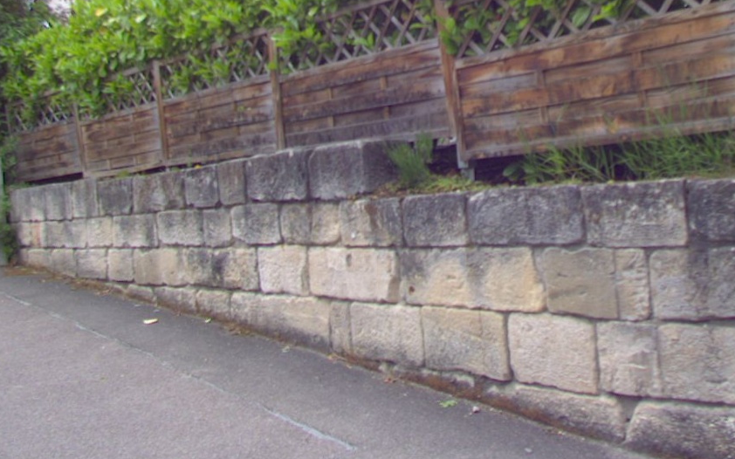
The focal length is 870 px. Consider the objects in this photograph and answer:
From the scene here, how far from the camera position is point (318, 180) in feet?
16.4

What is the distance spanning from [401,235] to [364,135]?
3.53ft

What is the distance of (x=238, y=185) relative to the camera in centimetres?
574

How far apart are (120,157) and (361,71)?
3646mm

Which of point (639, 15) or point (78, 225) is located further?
point (78, 225)

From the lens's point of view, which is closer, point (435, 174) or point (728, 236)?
point (728, 236)

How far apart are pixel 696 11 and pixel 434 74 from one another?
63.3 inches

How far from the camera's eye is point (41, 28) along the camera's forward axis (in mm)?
10277

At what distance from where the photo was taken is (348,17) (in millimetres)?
5452

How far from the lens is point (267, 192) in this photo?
18.0 ft

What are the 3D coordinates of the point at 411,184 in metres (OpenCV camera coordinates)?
(0.25, -0.24, 4.82)

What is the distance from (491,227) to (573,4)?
1174 millimetres

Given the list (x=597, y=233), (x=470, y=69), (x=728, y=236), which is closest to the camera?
(x=728, y=236)

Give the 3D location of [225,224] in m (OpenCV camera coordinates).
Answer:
(-0.93, -0.04, 5.93)

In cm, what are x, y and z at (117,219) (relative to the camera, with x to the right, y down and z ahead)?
(-202, -9, 734)

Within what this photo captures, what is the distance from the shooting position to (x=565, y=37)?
417 cm

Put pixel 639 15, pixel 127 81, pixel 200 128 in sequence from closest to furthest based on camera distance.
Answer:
pixel 639 15 → pixel 200 128 → pixel 127 81

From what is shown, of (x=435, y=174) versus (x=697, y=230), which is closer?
(x=697, y=230)

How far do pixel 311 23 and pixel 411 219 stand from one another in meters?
1.96

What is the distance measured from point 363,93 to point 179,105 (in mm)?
2370

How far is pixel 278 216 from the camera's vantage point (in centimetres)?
541

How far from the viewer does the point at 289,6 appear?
19.0 ft

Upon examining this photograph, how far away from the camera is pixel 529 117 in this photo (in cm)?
439
